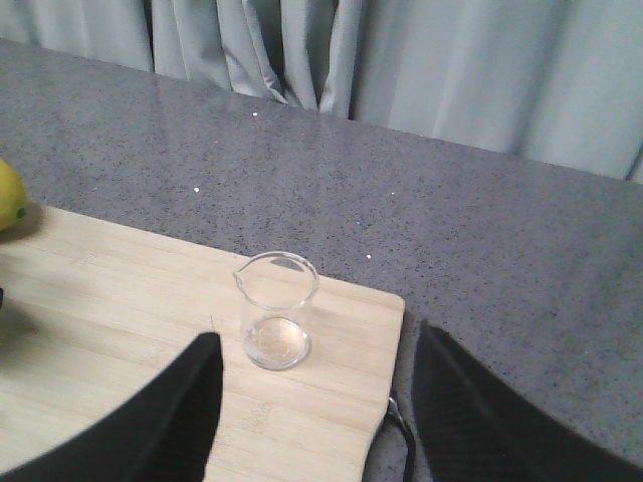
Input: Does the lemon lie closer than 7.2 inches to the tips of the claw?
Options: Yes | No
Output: No
